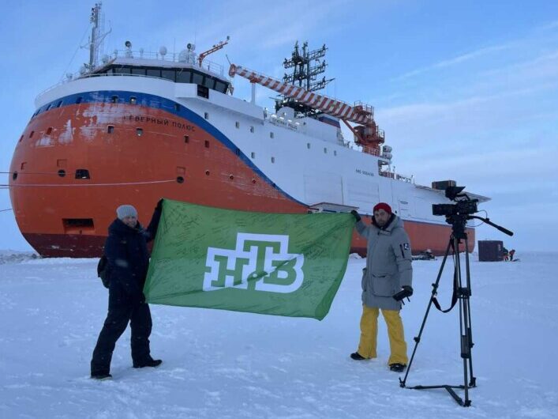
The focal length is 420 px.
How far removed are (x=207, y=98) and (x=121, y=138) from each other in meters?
3.64

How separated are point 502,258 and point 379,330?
2369cm

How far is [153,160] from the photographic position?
574 inches

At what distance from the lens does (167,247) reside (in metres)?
4.22

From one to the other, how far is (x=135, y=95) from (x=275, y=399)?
46.5ft

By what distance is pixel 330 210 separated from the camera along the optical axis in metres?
20.0

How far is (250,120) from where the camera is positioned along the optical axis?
1790cm

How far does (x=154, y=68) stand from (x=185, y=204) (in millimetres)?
13823

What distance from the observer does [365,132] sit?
92.0 ft

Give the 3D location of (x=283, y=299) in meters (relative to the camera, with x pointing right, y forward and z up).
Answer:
(0.05, 4.11, -0.88)

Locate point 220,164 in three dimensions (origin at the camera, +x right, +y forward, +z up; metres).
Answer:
(-2.22, 16.01, 1.70)

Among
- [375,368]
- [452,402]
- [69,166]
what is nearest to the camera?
[452,402]

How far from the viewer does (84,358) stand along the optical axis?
402 cm

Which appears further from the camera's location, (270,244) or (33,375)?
(270,244)

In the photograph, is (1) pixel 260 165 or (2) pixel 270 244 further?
(1) pixel 260 165

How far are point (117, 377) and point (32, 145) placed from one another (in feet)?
46.7

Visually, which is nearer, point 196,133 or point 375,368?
point 375,368

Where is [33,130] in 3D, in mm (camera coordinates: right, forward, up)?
(-9004, 15638, 2913)

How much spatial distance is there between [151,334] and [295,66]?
2963 centimetres

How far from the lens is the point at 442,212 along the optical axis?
140 inches

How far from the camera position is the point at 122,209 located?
12.5 feet

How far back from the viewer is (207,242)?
4.40m

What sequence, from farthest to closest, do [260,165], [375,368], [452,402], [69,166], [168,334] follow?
[260,165], [69,166], [168,334], [375,368], [452,402]
